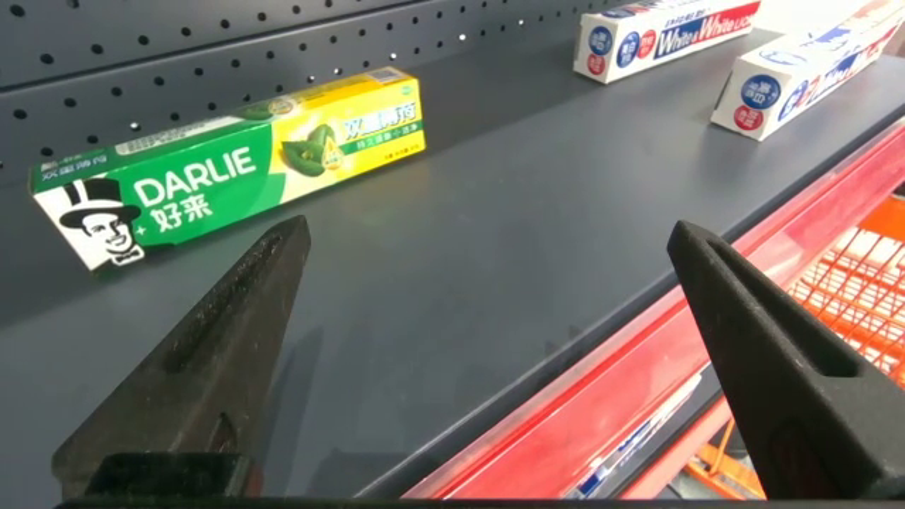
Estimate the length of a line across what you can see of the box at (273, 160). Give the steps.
Physical size: about 18.0 cm
Opposite edges: (54, 223), (422, 118)
Size in the image = sqrt((422 - 54)^2 + (223 - 118)^2) = 383 px
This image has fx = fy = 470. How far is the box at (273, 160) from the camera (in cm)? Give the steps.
Distance from the camera = focal length * physical size / size in the image = 470 * 18.0 / 383 = 22.1 cm
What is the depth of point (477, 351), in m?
0.18
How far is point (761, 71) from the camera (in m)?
0.29
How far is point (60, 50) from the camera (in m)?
0.25
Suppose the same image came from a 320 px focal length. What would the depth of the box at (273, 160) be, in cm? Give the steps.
Distance from the camera = focal length * physical size / size in the image = 320 * 18.0 / 383 = 15.0 cm
